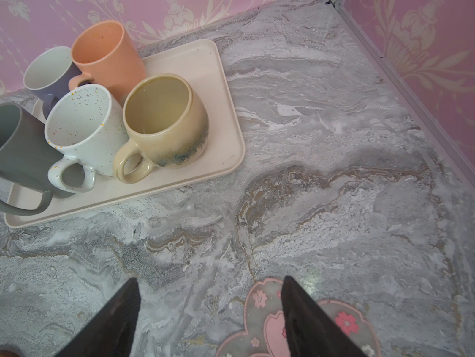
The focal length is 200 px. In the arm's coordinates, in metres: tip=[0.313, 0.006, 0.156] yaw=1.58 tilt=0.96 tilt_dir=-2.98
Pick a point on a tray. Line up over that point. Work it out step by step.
Tray: at (199, 62)
Spot straight below the gripper: (233, 286)
Offset right in the image ≈ -0.040 m
Offset up in the image ≈ 0.345 m
Image right, in the arm's axes = (cos(yaw), sin(yaw)) = (cos(1.58), sin(1.58)) = (-0.009, 1.000)
Image up, in the arm's axes = (-sin(yaw), cos(yaw)) = (-1.000, -0.009)
Move = offset right × image right + offset up × image up = -0.040 × (-0.009, 1.000) + 0.345 × (-1.000, -0.009) = (-0.345, -0.043) m
Target = tip + move = (0.313, 0.006) + (-0.345, -0.043) = (-0.032, -0.037) m
Length of the move = √((-0.345)² + (-0.043)²) = 0.348 m
Lined up to begin with (within 0.02 m)? 0.348 ≥ 0.02, so no
